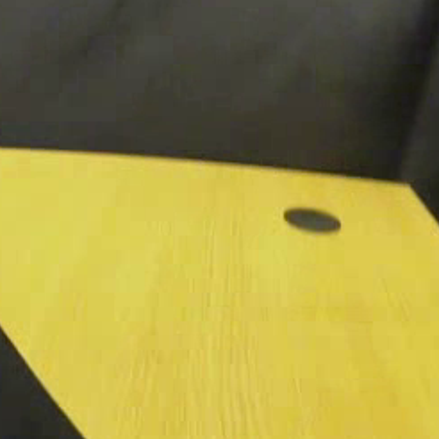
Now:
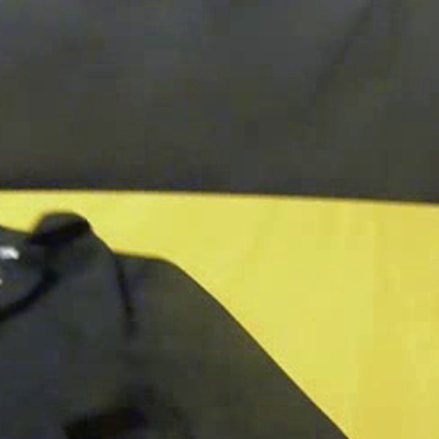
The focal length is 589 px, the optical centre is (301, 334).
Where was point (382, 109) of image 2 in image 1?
[145, 66]
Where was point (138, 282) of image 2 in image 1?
out of view
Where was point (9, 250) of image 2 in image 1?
out of view
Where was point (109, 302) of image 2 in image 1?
out of view
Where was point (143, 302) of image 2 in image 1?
out of view
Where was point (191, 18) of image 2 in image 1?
out of view
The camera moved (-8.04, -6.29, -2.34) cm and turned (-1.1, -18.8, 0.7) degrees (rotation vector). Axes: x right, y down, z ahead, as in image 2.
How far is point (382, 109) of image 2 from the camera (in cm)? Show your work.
Match in image 1: (145, 66)
Lens distortion: too large to triangulate
Depth ≈ 65.6 cm
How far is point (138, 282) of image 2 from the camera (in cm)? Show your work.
Match in image 1: out of view, so can't triangulate
Depth ≈ 50.6 cm
